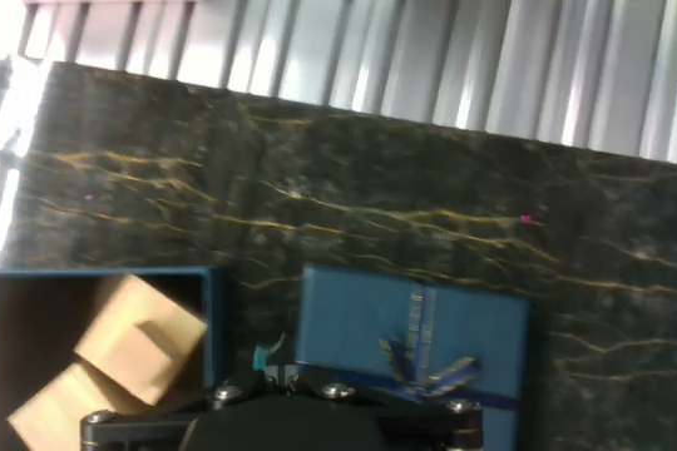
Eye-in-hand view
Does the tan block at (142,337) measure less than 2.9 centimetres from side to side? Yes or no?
no
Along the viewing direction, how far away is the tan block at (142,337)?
Close to 33.2 centimetres.
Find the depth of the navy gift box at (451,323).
The camera is 38.1 centimetres from the navy gift box at (451,323).
